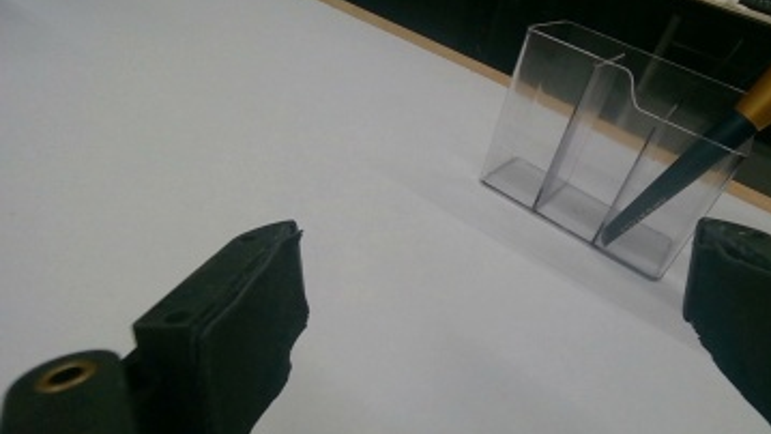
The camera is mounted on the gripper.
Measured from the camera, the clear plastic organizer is 251 mm away.
